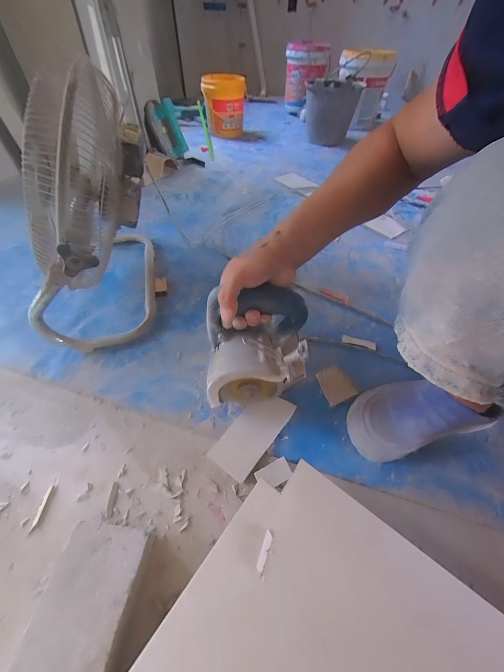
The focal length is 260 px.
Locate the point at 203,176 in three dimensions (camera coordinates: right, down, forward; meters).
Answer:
(-0.212, -0.691, 1.115)

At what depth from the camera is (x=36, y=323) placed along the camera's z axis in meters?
0.45

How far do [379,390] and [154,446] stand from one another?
1.323 feet

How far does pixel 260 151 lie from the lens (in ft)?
4.44

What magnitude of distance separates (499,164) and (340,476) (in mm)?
414

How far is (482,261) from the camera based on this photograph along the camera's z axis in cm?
13.4

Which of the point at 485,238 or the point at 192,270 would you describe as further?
the point at 192,270

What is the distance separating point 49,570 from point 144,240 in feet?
2.50

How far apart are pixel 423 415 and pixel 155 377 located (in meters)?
0.48

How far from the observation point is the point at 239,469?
398mm

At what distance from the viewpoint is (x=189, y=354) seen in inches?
21.55

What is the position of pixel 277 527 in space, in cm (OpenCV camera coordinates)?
(3.2, 23.7, 31.8)

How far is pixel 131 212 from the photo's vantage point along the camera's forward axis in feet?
1.72

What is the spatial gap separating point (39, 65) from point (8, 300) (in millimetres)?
913

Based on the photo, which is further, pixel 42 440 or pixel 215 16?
pixel 215 16

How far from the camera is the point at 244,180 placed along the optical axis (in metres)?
1.12

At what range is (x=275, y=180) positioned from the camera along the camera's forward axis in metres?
1.11

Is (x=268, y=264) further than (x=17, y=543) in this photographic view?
No

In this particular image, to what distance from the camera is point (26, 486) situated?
383 mm

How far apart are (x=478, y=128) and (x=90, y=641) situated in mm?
578

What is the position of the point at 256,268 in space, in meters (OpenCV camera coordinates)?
(0.006, -0.080, 0.303)

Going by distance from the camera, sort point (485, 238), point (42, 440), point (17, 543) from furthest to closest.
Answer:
point (42, 440) > point (17, 543) > point (485, 238)

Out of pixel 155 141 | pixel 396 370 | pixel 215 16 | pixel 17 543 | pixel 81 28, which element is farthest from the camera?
pixel 215 16
